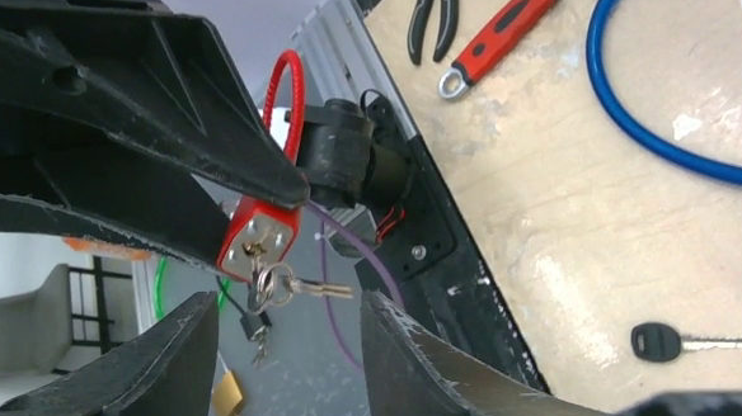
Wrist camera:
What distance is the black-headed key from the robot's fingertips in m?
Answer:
0.336 m
